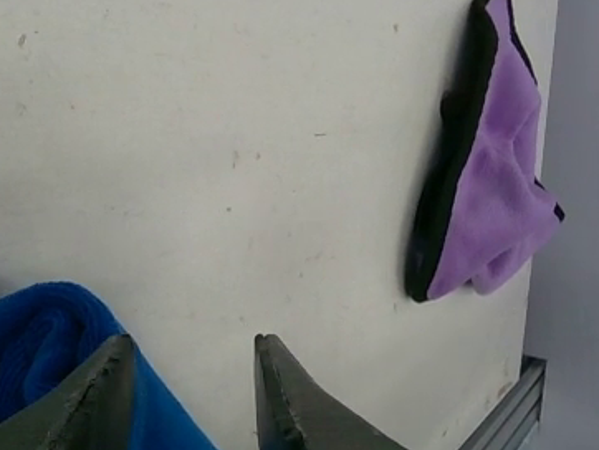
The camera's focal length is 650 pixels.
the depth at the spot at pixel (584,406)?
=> around 72.6 centimeters
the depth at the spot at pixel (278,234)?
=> around 28.8 centimeters
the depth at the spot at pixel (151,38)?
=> around 21.1 centimeters
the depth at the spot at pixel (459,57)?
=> around 43.2 centimeters
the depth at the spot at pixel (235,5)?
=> around 24.4 centimeters
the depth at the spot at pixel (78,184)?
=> around 19.3 centimeters
